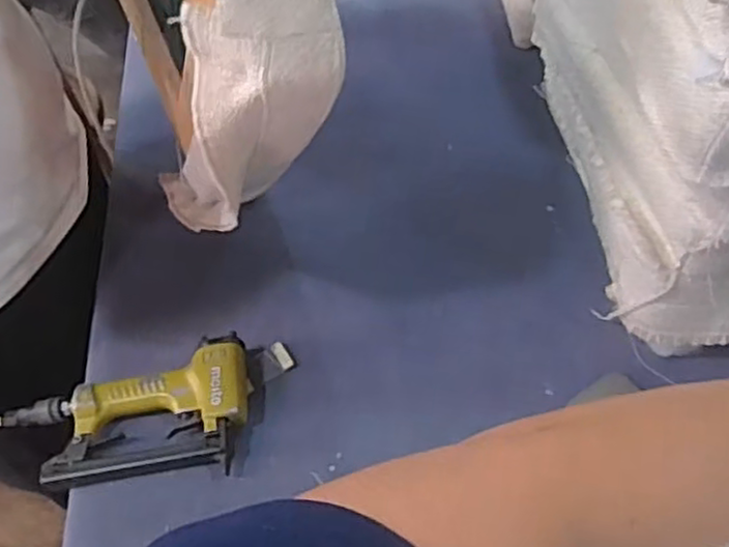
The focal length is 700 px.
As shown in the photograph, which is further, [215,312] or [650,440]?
[215,312]

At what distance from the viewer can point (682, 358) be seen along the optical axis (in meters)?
0.722

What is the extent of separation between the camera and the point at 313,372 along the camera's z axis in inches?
29.37

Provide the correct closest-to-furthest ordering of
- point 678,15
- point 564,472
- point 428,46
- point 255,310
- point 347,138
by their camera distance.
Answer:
1. point 564,472
2. point 678,15
3. point 255,310
4. point 347,138
5. point 428,46

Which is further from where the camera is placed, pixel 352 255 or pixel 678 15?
pixel 352 255

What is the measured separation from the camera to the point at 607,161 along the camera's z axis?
0.696 metres

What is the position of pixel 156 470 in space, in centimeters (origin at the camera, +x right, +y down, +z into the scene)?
(-20.3, 19.5, 70.1)

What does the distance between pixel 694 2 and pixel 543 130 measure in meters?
0.467

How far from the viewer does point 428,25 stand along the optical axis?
3.500 feet

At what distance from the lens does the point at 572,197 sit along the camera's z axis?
854 mm

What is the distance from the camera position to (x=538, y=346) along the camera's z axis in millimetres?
734

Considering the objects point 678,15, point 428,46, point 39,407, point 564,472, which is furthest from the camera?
point 428,46

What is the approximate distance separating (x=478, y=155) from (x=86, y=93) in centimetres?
99.1

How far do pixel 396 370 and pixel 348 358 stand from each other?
53 millimetres

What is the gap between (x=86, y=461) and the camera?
0.702 m

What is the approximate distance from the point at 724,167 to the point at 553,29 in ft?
1.126

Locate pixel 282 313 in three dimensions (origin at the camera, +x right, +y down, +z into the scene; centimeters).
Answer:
(-9.1, 4.6, 79.5)

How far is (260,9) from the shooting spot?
19.16 inches

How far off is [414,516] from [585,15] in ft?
2.038

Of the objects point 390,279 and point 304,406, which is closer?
point 304,406

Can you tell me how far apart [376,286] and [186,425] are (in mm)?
249

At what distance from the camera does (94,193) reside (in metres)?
0.898

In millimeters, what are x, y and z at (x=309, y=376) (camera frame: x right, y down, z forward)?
(-57, 109, 744)
